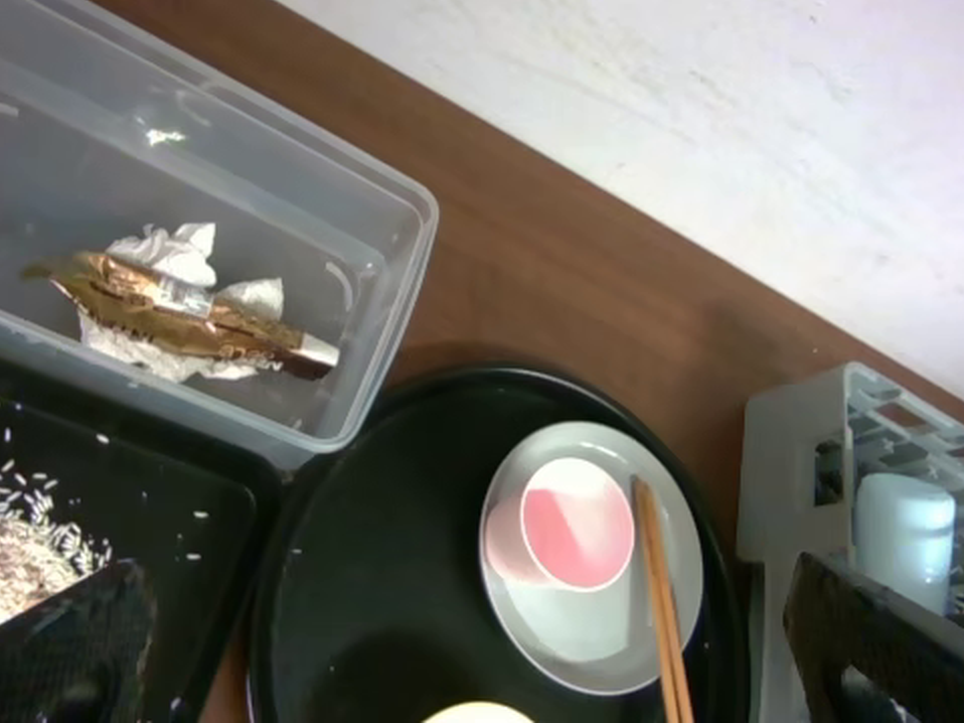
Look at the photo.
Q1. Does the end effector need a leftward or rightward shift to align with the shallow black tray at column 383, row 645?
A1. left

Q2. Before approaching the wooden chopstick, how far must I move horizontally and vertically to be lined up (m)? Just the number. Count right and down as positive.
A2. [+0.135, +0.304]

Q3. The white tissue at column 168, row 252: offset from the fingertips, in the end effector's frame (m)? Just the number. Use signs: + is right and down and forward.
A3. [-0.182, +0.038, +0.300]

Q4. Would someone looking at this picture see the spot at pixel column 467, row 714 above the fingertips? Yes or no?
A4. no

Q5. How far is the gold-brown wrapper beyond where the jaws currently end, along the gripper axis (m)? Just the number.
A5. 0.271

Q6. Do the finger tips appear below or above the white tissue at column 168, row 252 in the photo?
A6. below

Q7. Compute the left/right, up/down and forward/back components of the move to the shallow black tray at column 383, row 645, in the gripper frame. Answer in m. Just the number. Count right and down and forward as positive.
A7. [-0.059, +0.265, +0.216]

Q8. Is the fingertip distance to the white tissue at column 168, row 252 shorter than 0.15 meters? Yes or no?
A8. no

